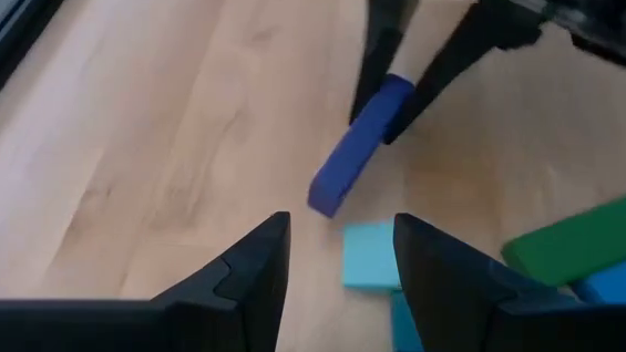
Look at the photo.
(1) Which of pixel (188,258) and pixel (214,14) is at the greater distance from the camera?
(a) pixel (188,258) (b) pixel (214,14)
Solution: (b) pixel (214,14)
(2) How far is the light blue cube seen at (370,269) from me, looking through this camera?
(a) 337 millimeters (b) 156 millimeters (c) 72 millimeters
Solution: (b) 156 millimeters
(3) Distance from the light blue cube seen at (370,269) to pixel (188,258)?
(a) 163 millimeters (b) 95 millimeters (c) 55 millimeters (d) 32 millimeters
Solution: (b) 95 millimeters
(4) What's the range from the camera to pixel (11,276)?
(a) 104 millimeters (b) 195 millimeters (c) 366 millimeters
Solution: (b) 195 millimeters
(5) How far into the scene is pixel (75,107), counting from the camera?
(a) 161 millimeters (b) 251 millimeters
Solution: (b) 251 millimeters
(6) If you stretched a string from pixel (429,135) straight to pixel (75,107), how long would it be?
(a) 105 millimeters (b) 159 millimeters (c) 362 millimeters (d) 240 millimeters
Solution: (d) 240 millimeters
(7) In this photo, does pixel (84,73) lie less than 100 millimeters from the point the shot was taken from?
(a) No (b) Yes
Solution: (a) No
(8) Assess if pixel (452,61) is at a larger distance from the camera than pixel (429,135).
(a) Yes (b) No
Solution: (b) No
